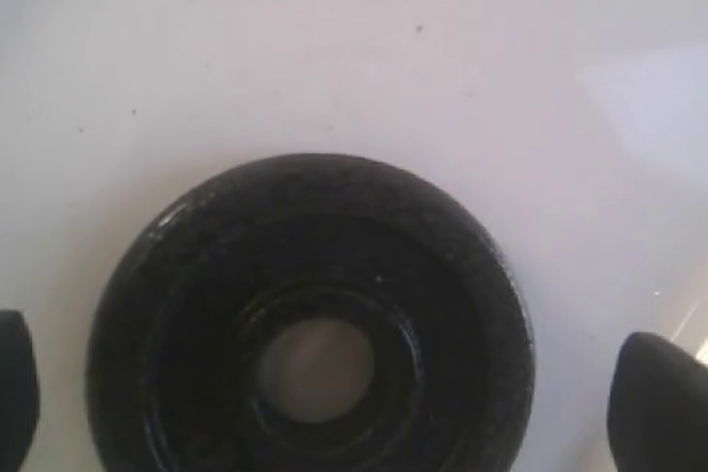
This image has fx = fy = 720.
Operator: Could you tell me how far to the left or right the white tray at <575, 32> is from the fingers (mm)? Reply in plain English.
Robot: The lateral shift required before the jaws line up with the white tray at <575, 32> is 52 mm to the right.
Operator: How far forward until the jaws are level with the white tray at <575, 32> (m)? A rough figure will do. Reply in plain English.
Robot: Along the gripper's pointing direction, the white tray at <575, 32> lies ahead of the fingertips by 0.06 m.
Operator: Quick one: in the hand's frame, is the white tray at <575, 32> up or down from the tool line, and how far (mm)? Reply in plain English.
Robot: The up/down move of the end effector in its own frame that lines it up with the white tray at <575, 32> is 55 mm up.
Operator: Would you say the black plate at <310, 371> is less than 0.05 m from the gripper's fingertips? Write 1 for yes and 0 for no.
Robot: 1
